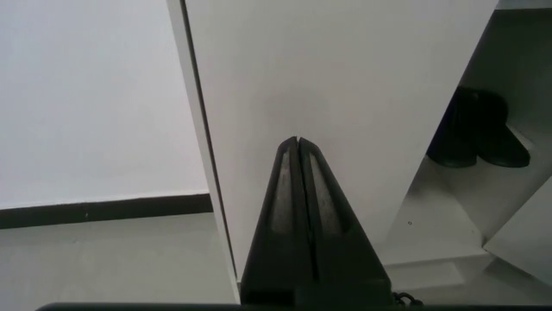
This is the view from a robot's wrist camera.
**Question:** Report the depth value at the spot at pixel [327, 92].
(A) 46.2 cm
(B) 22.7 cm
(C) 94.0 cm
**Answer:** B

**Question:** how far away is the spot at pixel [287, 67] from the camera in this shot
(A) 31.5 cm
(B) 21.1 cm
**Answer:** B

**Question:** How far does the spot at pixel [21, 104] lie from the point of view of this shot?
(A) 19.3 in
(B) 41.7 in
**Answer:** A

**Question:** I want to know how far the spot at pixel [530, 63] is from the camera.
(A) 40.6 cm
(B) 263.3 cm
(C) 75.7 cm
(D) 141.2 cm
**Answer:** A

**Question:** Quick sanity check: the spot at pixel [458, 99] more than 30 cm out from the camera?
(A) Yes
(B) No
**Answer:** A

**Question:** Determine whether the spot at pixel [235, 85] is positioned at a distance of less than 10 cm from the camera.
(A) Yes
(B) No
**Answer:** B

